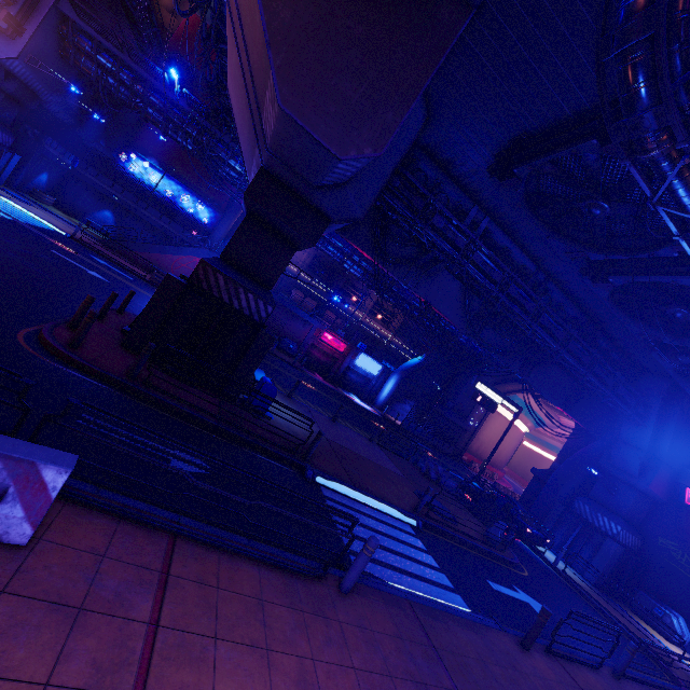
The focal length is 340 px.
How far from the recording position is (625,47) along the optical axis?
6.03 m

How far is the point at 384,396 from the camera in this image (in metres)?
40.0

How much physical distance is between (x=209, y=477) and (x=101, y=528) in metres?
2.96

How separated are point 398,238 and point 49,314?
14.0 m

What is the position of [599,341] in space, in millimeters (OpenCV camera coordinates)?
(15185, -225, 20547)

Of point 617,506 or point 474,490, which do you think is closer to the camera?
point 474,490

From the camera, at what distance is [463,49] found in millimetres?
9820

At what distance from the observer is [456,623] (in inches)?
293

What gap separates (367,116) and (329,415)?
16132mm

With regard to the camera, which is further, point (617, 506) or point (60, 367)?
point (617, 506)

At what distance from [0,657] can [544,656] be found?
35.6 ft

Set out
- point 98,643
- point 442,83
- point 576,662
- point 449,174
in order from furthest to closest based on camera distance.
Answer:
point 449,174, point 442,83, point 576,662, point 98,643

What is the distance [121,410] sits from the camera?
306 inches

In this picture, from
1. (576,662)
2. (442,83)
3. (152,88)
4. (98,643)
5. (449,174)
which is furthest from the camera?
(152,88)

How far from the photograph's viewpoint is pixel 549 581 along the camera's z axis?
15766mm

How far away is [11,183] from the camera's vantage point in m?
27.9

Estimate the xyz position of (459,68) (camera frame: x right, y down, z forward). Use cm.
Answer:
(347, -835, 1041)

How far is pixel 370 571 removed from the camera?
771cm

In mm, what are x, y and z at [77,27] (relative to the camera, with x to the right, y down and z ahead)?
(-18007, -21340, 23188)

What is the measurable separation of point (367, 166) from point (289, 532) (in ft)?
35.9

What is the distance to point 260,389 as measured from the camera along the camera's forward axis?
12438mm

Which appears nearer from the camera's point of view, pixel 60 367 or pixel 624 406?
pixel 60 367

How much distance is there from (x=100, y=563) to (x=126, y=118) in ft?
154
